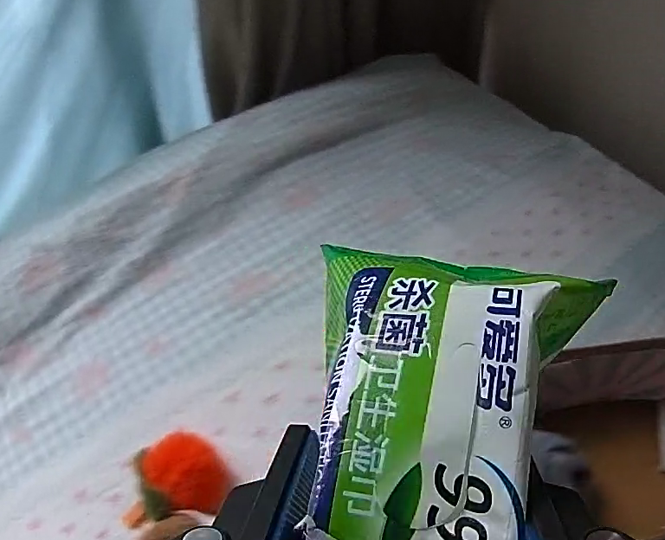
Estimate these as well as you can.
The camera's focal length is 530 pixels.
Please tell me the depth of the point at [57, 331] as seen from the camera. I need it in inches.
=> Estimated at 22.3 inches.
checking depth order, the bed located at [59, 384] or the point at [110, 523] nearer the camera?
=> The closer one is the point at [110, 523].
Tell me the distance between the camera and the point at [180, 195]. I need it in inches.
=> The point at [180, 195] sits about 25.9 inches away.
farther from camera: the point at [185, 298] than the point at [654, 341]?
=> Yes
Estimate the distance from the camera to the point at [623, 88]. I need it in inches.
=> I'd say 30.9 inches.
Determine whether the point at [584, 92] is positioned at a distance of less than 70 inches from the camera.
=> Yes
